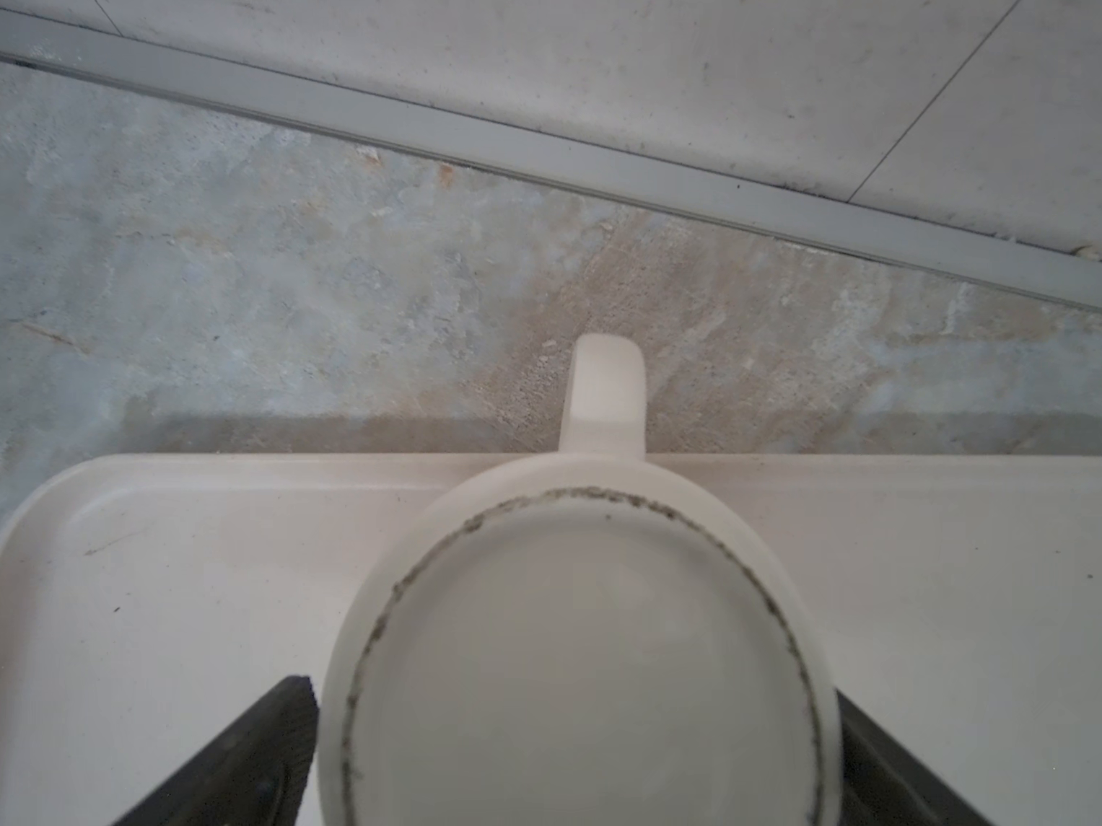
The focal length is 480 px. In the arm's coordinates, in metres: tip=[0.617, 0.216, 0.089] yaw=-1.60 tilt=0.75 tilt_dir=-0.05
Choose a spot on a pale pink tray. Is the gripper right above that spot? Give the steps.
Pale pink tray: at (141, 563)
Spot straight below the gripper: (549, 649)
Offset right in the picture ≈ -0.137 m
Offset up in the picture ≈ 0.024 m
Picture right, in the arm's axes = (cos(yaw), sin(yaw)) = (cos(-1.60), sin(-1.60)) = (-0.029, -1.000)
Picture up, in the arm's axes = (-sin(yaw), cos(yaw)) = (1.000, -0.029)
Move = offset right × picture right + offset up × picture up = -0.137 × (-0.029, -1.000) + 0.024 × (1.000, -0.029) = (0.028, 0.136) m
Target = tip + move = (0.617, 0.216) + (0.028, 0.136) = (0.645, 0.352) m
Distance to move = √(0.028² + 0.136²) = 0.139 m
Lined up (within 0.02 m)? 0.139 ≥ 0.02, so no
